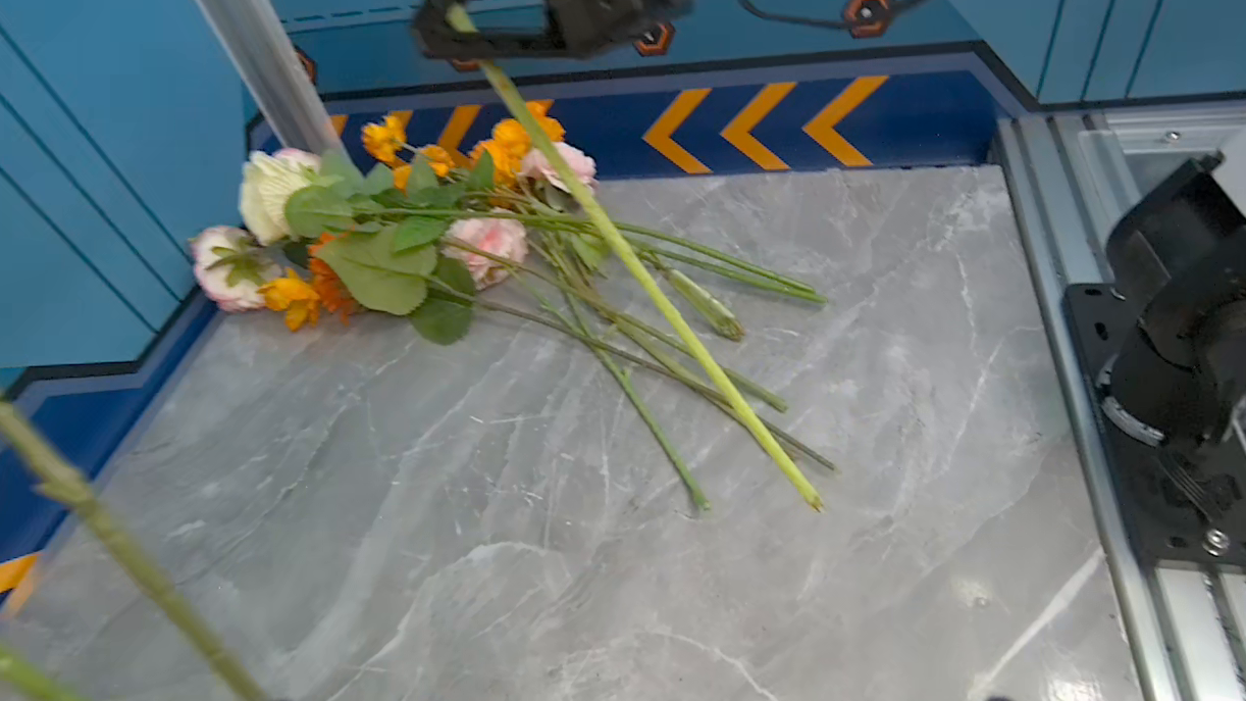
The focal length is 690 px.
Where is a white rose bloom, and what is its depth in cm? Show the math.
Location: (280, 174)
Endpoints: (250, 231), (292, 148)
Size in the image = √((292 - 250)² + (231 - 148)²) = 93 px
Physical size ≈ 8.0 cm
Distance from the camera = focal length · physical size / size in the image = 690 · 8.0 / 93 = 59.4 cm
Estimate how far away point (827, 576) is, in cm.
40.3
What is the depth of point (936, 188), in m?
0.60
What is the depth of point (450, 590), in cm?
43.8
